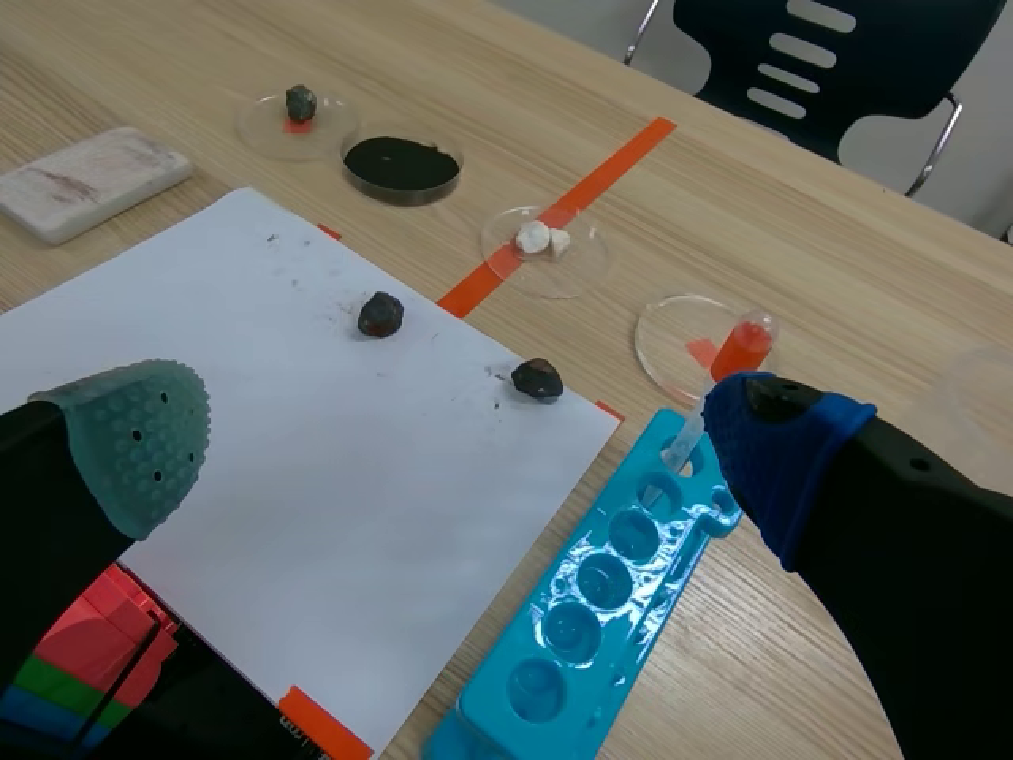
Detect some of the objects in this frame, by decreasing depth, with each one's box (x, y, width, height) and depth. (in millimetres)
1. black chair: [673, 0, 332, 196]; 990 mm
2. clear petri dish: [236, 90, 122, 72]; 446 mm
3. dark rock: [286, 84, 31, 40]; 443 mm
4. clear petri dish: [340, 122, 124, 84]; 441 mm
5. clear petri dish: [480, 206, 131, 92]; 412 mm
6. white stone: [551, 230, 20, 30]; 405 mm
7. white stone: [514, 220, 37, 36]; 400 mm
8. clear petri dish: [635, 294, 142, 111]; 384 mm
9. clear petri dish: [899, 347, 114, 149]; 383 mm
10. orange tape strip: [685, 337, 34, 32]; 381 mm
11. orange tape strip: [438, 117, 238, 201]; 377 mm
12. dark rock: [358, 291, 46, 46]; 339 mm
13. dark rock: [511, 358, 52, 44]; 329 mm
14. white paper sheet: [0, 190, 617, 565]; 297 mm
15. orange tape strip: [279, 686, 93, 74]; 230 mm
16. blue test tube rack: [423, 410, 318, 350]; 224 mm

